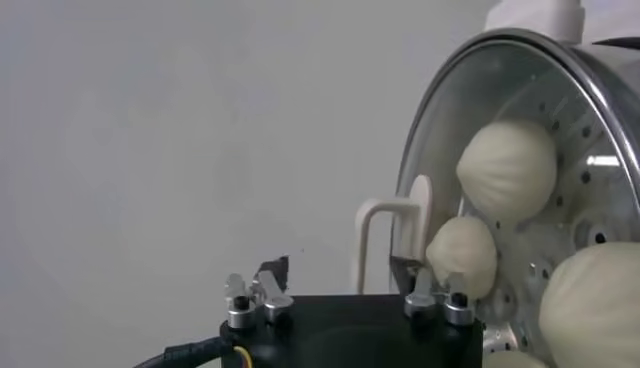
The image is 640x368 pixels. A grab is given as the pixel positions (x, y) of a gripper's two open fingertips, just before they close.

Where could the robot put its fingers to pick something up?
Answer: [[493, 223], [516, 112]]

